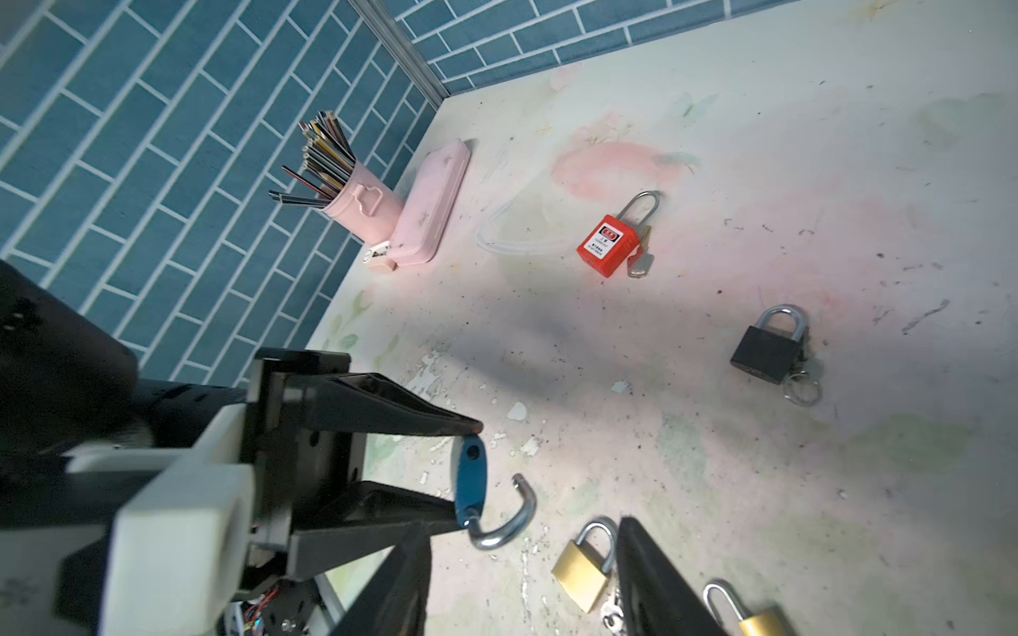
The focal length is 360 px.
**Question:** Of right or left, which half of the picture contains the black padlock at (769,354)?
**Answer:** right

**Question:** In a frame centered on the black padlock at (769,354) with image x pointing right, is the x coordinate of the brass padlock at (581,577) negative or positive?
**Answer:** negative

